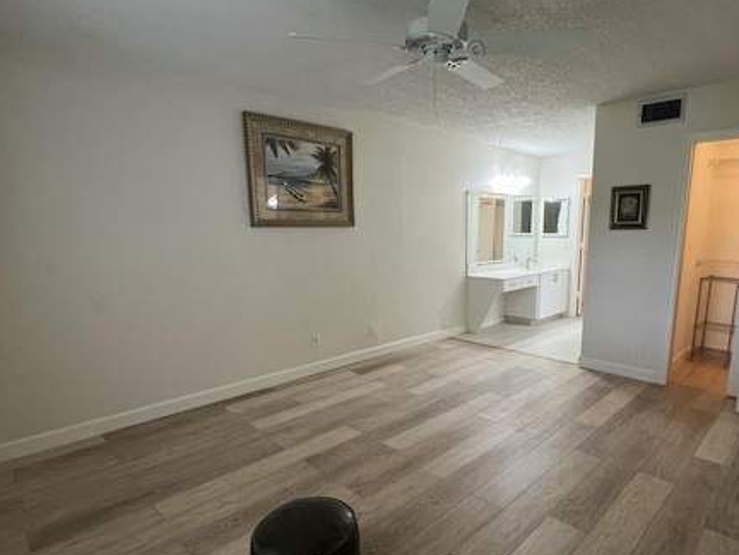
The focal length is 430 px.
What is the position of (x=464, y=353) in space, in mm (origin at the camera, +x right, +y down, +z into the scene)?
(1103, 871, 4629)

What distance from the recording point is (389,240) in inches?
185

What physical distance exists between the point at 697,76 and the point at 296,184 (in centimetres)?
322

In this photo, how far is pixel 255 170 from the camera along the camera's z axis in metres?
3.74

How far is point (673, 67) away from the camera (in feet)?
9.13

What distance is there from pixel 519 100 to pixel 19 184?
11.5 ft

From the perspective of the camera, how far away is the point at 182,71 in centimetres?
336

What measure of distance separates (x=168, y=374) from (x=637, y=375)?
3960mm

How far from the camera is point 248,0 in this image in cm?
232

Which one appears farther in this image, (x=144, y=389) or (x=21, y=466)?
(x=144, y=389)

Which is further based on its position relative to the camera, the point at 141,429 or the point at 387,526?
the point at 141,429

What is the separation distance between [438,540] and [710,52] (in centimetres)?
324

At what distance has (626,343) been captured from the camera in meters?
3.62

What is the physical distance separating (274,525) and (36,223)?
2.46 meters

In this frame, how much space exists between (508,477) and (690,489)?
0.96 metres

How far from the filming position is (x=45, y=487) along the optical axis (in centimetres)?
255

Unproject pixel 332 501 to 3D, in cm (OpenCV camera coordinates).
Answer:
(-14, 93, 173)

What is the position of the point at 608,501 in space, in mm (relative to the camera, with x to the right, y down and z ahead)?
(1228, 1145, 1924)

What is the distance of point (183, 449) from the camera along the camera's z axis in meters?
2.85

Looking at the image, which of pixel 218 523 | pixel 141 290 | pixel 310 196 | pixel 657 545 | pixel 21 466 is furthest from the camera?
pixel 310 196

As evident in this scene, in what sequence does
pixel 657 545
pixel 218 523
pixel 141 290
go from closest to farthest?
pixel 657 545, pixel 218 523, pixel 141 290

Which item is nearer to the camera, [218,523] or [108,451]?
[218,523]

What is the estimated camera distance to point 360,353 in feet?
14.9
